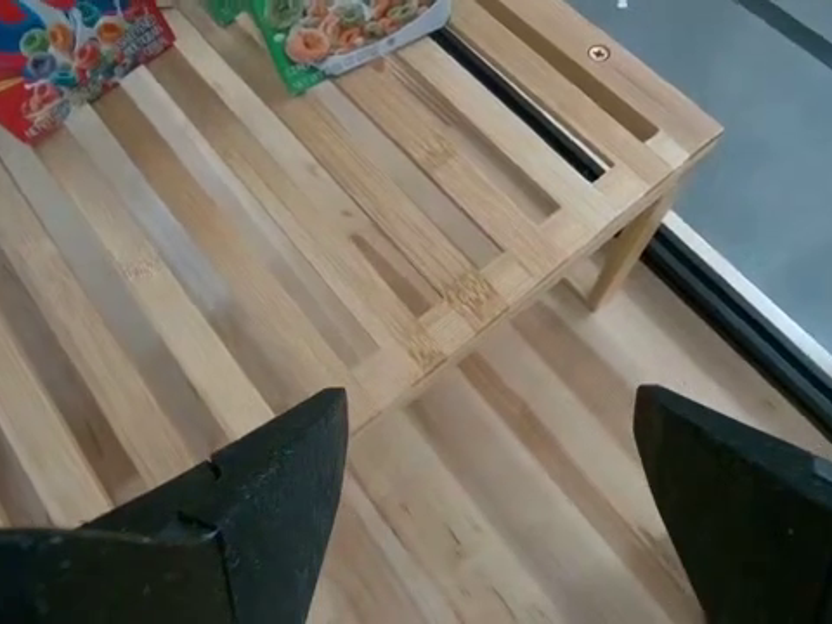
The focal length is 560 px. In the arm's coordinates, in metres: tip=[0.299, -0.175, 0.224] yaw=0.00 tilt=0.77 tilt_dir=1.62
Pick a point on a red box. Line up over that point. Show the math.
Red box: at (35, 54)
Going straight down, the gripper lands at: (482, 506)
Offset right in the image ≈ -0.157 m
Offset up in the image ≈ 0.135 m
Image right, in the arm's axes = (cos(yaw), sin(yaw)) = (cos(0.00), sin(0.00)) = (1.000, 0.000)
Image up, in the arm's axes = (-sin(yaw), cos(yaw)) = (0.000, 1.000)
Move = offset right · image right + offset up · image up = -0.157 · (1.000, 0.000) + 0.135 · (0.000, 1.000) = (-0.157, 0.135) m
New position = tip + move = (0.299, -0.175) + (-0.157, 0.135) = (0.142, -0.040) m
Length of the move = √((-0.157)² + 0.135²) = 0.207 m
Lined up before the move (within 0.02 m)? 0.207 ≥ 0.02, so no
